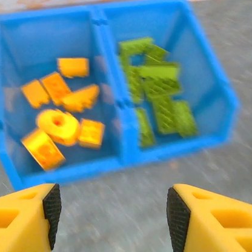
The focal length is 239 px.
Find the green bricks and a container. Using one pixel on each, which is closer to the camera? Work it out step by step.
Green bricks: at (159, 85), depth ~ 41.5 cm
Container: at (71, 170), depth ~ 31.1 cm
Comparison: 31.1 < 41.5
Answer: container
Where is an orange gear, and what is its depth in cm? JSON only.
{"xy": [58, 126], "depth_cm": 35.5}
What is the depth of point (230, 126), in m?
0.334
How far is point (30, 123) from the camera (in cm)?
38.4
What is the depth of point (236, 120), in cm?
42.9
